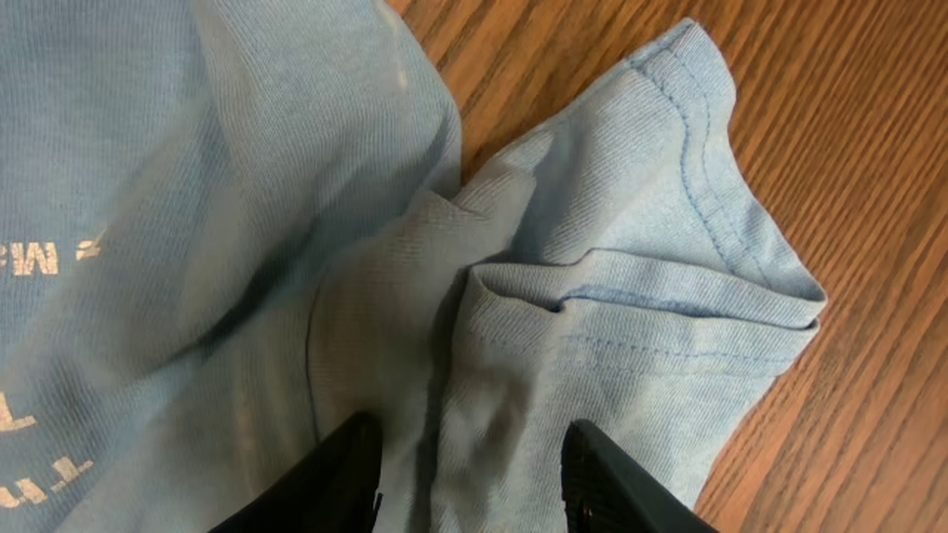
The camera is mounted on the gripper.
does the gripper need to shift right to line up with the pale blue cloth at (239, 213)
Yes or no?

No.

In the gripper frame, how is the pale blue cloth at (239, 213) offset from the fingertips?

Left: 0.044 m, up: 0.042 m, forward: 0.015 m.

